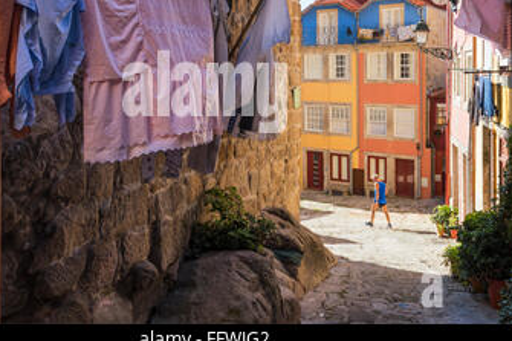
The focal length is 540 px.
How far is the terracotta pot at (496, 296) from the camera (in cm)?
662.5
